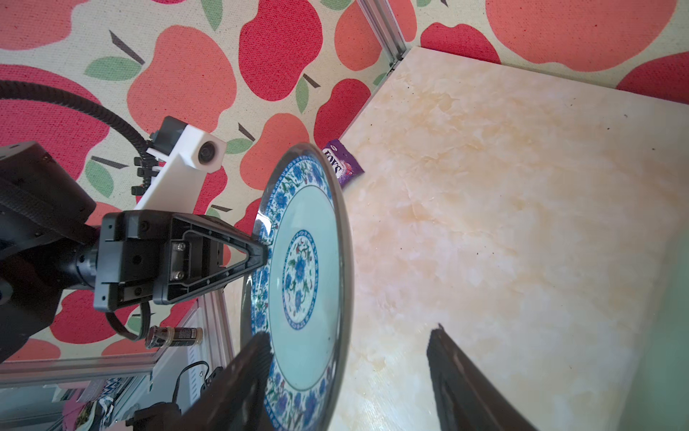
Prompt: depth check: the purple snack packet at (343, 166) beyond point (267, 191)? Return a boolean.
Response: True

